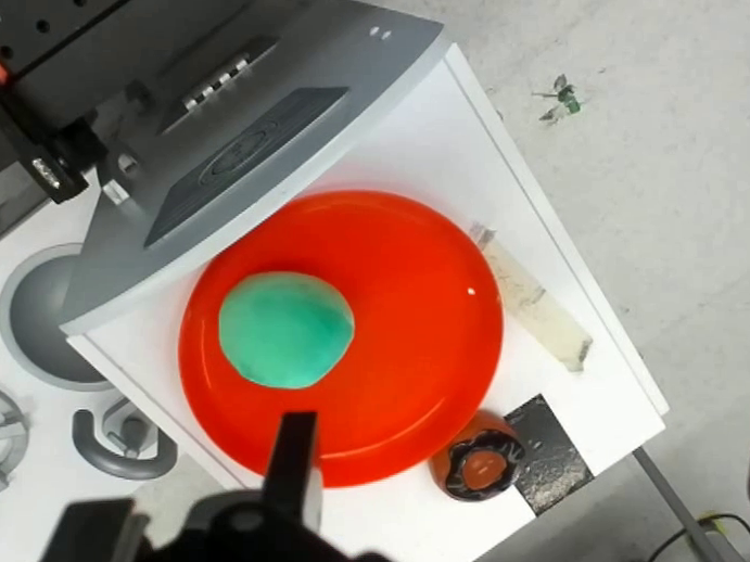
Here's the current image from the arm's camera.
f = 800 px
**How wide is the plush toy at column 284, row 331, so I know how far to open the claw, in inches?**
2.7 inches

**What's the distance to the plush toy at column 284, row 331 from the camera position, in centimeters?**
39.0 centimeters

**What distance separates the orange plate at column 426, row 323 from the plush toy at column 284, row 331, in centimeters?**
10.3 centimeters

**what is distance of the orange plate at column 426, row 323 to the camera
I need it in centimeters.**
46.4 centimeters

